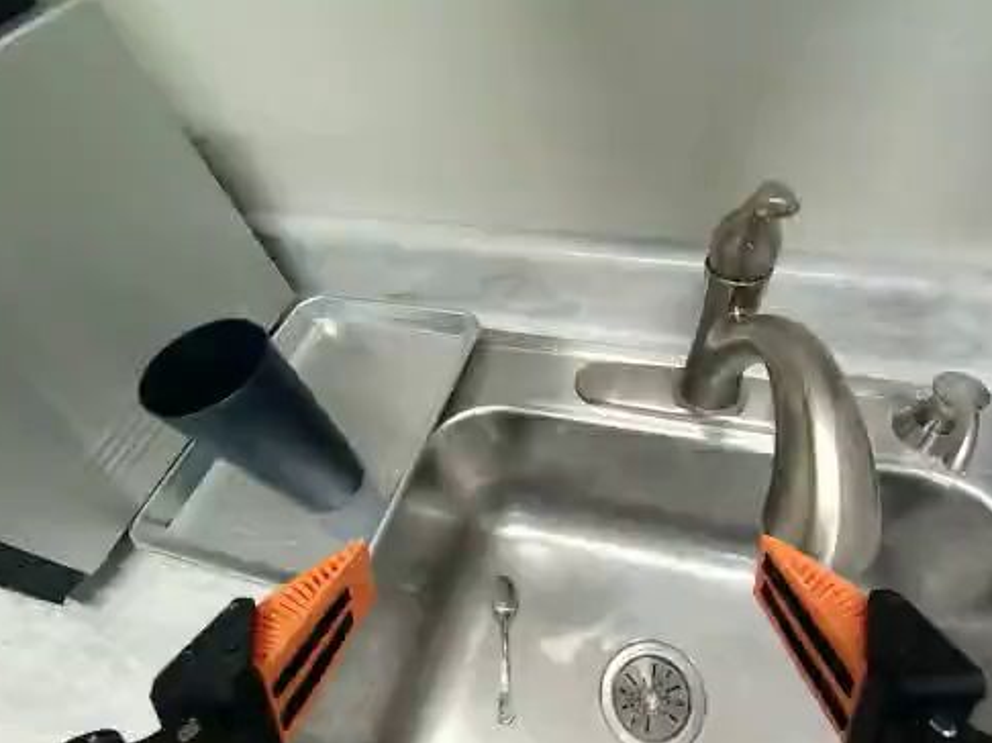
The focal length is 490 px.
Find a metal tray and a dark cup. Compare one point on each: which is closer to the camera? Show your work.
Metal tray: at (380, 364), depth ≈ 54.9 cm
Dark cup: at (258, 431), depth ≈ 34.1 cm
Comparison: 34.1 < 54.9
Closer to the camera: dark cup
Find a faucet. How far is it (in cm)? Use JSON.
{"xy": [823, 492], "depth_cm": 22.2}
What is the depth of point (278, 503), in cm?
46.1
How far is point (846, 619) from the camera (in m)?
0.13
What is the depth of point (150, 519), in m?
0.44
